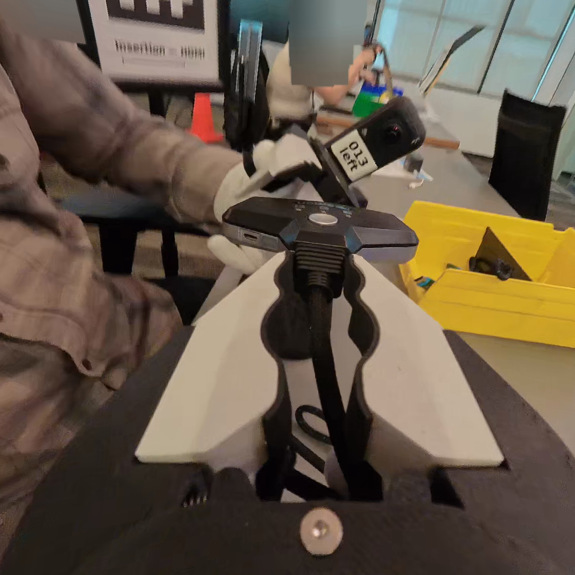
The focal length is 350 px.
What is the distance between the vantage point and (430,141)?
1711 mm

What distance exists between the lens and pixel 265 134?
2.204 m

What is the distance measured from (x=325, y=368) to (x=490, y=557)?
8.0 cm

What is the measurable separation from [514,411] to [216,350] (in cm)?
6.9

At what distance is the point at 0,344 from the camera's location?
0.876 feet

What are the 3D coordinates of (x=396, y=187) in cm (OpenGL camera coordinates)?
(35.8, 32.2, -109.6)

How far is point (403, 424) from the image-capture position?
0.219 ft

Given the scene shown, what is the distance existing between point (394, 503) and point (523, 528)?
20mm

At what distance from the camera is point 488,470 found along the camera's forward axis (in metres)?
0.058

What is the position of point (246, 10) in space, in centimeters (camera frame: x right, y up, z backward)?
(-33.2, 245.7, -317.0)

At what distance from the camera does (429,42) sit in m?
4.254

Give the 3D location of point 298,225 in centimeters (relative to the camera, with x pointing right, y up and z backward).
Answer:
(0.6, 2.8, -16.2)

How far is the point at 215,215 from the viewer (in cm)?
39.2

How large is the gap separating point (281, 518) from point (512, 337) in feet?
1.671

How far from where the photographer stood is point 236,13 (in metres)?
3.205

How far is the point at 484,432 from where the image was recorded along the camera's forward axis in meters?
0.064

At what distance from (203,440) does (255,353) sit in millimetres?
24
